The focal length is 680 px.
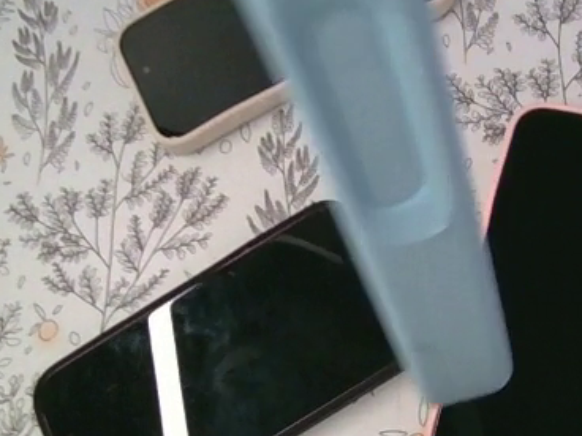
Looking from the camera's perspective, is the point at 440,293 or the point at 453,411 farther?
the point at 453,411

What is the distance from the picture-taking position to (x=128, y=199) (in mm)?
317

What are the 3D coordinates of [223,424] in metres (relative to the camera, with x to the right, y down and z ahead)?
(-0.025, 0.078, 0.258)

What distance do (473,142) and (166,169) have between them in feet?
0.449

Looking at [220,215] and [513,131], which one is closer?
[513,131]

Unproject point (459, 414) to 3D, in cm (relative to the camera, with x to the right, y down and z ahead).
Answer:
(6.0, 7.0, 23.4)

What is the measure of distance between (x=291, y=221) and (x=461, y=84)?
3.74 inches

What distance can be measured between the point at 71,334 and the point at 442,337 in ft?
0.843

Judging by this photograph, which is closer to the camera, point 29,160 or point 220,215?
point 220,215

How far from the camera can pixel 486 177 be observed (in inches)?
10.76

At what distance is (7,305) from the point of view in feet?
1.036

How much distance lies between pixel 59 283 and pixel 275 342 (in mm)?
109

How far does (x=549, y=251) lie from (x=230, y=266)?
0.126 metres

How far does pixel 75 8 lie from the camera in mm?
365

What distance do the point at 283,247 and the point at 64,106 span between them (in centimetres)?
14.2

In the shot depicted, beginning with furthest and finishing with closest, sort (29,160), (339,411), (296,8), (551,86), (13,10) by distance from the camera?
(13,10), (29,160), (551,86), (339,411), (296,8)

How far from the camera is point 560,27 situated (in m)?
0.287

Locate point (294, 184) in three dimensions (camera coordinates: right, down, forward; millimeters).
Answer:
(3, -14, 297)

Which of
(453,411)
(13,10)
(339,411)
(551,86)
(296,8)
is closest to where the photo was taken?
(296,8)

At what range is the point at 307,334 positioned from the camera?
0.261 meters

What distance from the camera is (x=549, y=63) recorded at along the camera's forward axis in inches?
11.12

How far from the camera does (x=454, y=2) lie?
12.04 inches

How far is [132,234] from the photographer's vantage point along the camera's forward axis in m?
0.311
